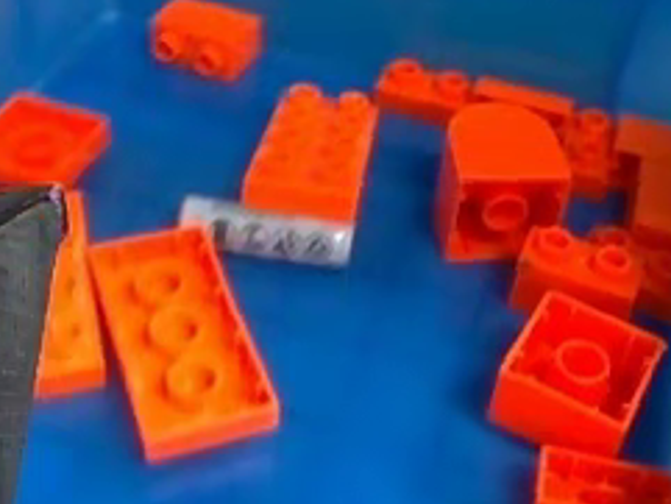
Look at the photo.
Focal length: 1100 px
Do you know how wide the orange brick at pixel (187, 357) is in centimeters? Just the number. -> 3.1
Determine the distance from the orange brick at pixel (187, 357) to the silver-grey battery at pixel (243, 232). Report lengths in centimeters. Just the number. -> 4.5
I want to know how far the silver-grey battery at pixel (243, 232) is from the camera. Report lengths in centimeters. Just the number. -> 28.9
